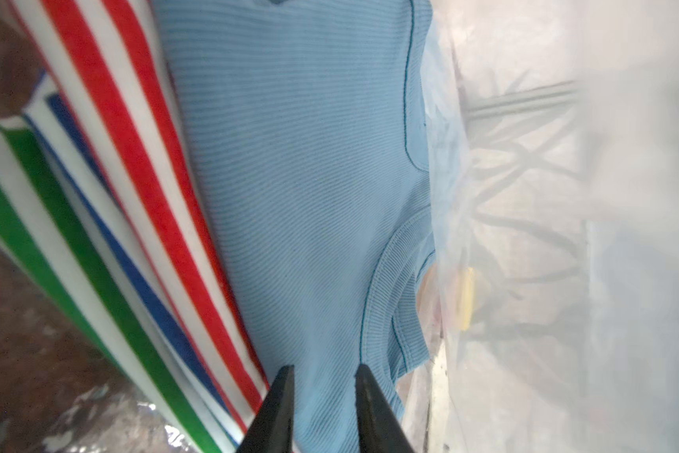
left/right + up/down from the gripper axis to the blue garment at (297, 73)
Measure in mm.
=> Left 9mm; up 91mm.
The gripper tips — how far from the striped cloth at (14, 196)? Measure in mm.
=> 97mm.
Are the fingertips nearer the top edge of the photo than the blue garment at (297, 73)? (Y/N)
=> N.
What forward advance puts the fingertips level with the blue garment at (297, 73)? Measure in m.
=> 0.045m.
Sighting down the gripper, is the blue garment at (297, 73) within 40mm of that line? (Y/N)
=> N.
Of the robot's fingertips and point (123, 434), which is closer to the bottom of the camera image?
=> Point (123, 434).
